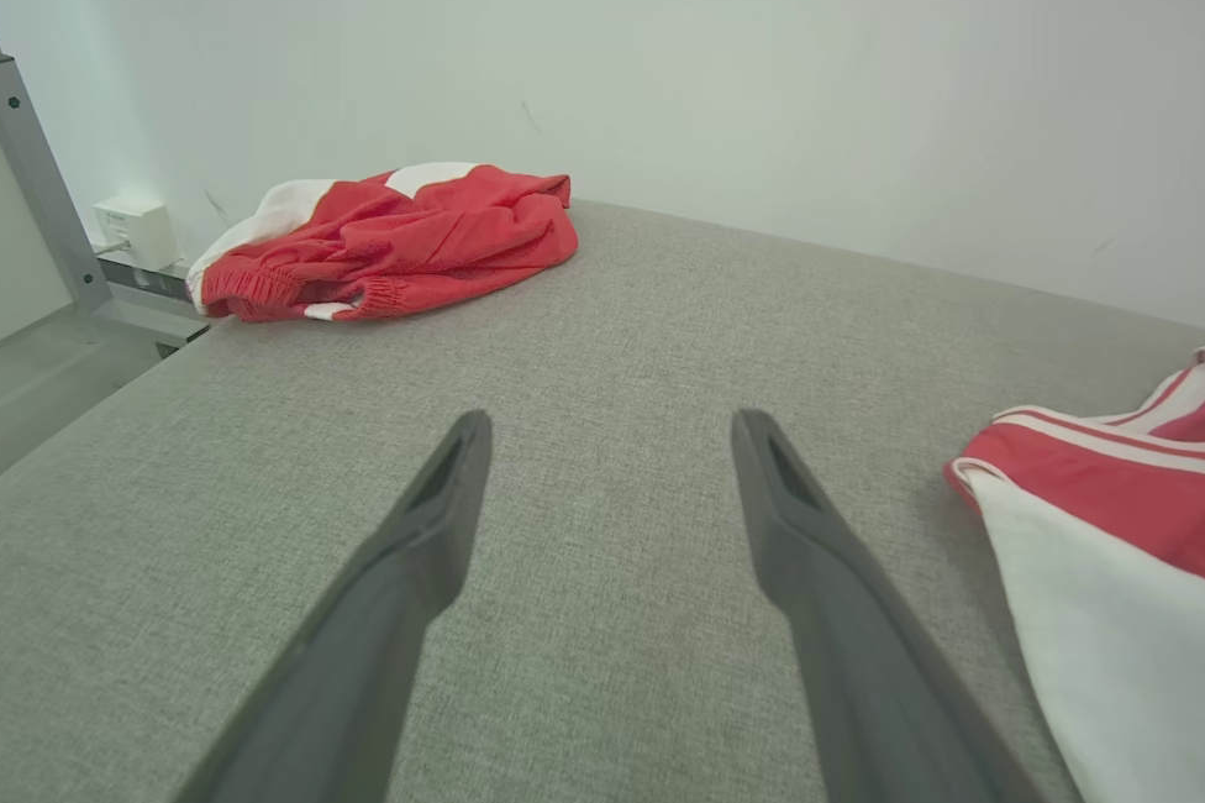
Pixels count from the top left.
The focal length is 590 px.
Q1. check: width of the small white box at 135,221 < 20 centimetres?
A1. yes

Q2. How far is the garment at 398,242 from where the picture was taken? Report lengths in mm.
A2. That's 293 millimetres.

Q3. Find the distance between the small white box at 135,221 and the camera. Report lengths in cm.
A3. About 77.2 centimetres from the camera.

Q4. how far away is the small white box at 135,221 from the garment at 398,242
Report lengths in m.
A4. Close to 0.734 metres.

